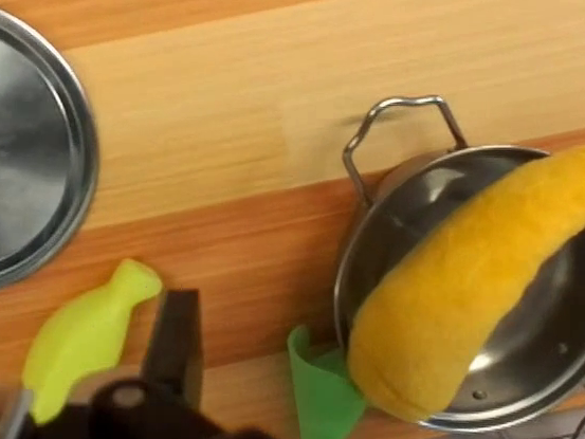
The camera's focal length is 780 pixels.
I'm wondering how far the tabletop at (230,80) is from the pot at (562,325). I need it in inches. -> 6.2 in or so.
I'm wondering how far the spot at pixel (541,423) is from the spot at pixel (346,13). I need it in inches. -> 7.2 in or so.
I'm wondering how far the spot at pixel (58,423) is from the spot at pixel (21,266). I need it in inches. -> 6.4 in or so.
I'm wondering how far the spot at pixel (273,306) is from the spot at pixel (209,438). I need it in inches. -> 7.0 in or so.
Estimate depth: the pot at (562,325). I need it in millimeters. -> I'd say 298 mm.
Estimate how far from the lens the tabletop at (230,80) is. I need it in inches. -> It's about 10.3 in away.
